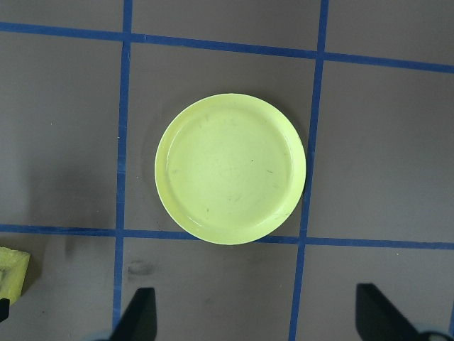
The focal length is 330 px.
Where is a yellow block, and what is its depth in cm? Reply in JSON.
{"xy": [13, 261], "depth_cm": 38.2}
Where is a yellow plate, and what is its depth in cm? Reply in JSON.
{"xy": [230, 161], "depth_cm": 41.3}
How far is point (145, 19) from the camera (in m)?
0.385
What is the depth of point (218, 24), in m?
0.393
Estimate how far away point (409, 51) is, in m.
0.418
